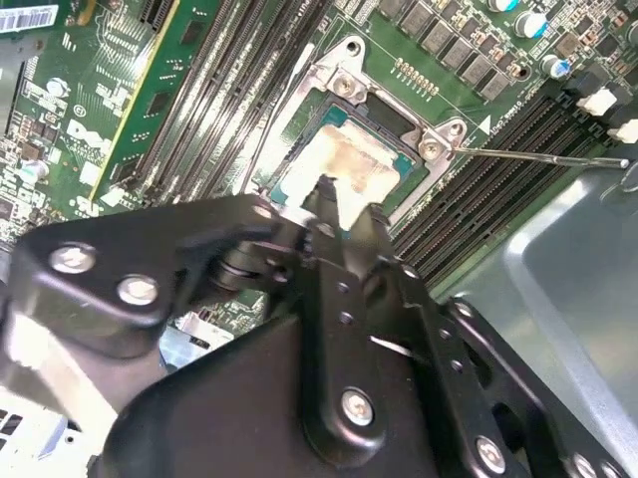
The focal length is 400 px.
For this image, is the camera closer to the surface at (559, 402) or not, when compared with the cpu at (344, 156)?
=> Yes.
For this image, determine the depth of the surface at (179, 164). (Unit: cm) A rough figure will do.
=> 18 cm.
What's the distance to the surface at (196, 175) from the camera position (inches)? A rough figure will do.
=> 7 in.
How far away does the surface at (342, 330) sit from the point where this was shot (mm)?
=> 76 mm.
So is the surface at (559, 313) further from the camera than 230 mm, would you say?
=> No.
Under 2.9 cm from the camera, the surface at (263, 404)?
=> No.
